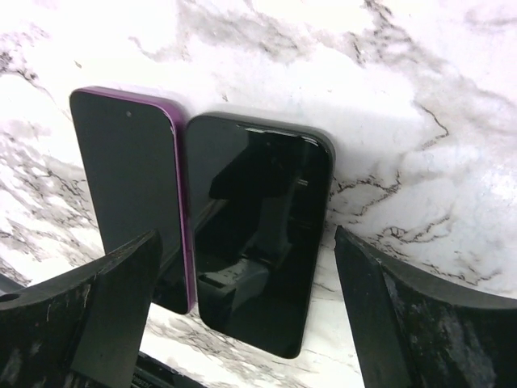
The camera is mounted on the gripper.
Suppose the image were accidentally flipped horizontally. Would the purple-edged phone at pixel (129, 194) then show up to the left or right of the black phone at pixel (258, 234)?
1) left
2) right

2)

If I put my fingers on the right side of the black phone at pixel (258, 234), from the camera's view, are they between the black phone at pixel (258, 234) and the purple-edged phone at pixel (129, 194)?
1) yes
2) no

2)

